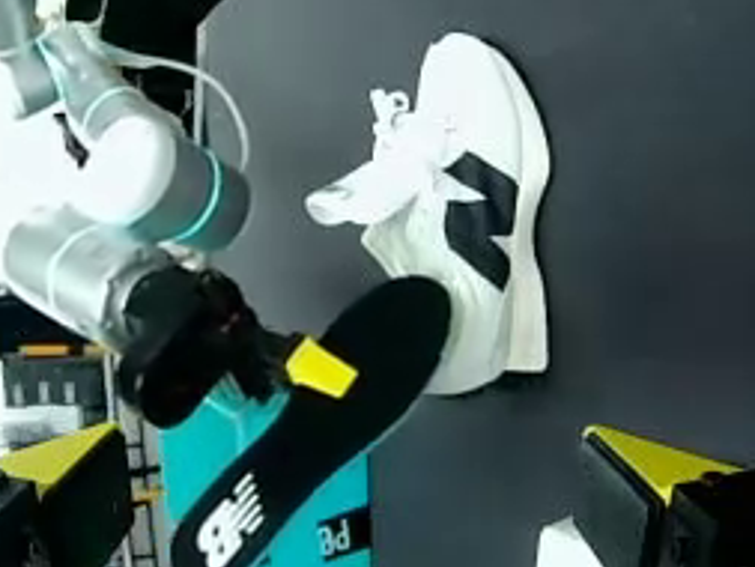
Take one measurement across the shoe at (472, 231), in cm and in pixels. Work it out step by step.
Real size ~ 24.6 cm
Edges: (377, 91), (548, 343)
Apparent size = sqrt((548 - 377)**2 + (343 - 91)**2) = 305 px
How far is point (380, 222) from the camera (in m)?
0.437
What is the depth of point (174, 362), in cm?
41.4
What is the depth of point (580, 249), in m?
0.445
